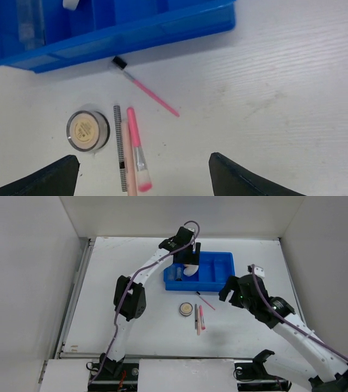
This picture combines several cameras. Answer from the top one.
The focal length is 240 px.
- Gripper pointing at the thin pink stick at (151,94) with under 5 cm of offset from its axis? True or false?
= False
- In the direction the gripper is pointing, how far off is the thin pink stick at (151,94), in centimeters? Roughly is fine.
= 18
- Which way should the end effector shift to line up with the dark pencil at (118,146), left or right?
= left
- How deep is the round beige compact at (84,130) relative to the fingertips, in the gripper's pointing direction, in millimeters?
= 147
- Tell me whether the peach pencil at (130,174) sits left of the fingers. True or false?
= True
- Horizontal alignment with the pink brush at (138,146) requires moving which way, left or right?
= left
